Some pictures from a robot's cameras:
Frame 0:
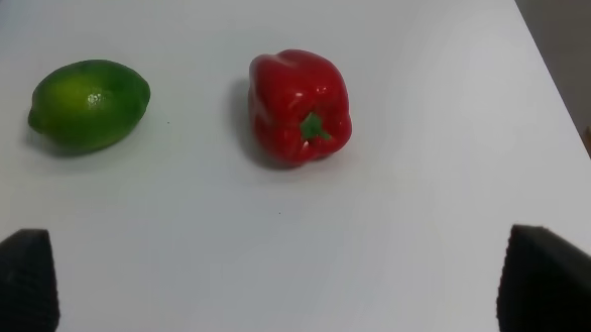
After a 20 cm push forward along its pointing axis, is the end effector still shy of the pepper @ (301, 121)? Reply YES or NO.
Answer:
YES.
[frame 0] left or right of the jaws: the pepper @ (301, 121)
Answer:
Right.
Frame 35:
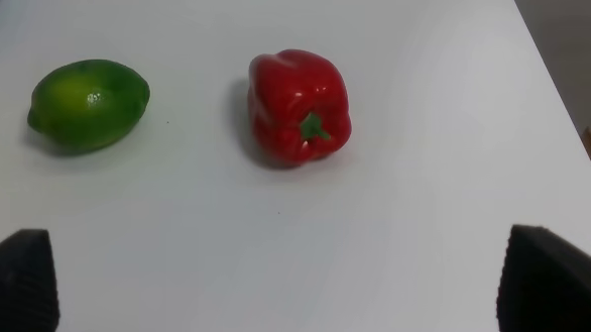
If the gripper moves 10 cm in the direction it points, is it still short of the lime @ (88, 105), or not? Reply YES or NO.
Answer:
YES.
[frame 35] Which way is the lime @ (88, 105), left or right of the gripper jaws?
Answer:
Left.
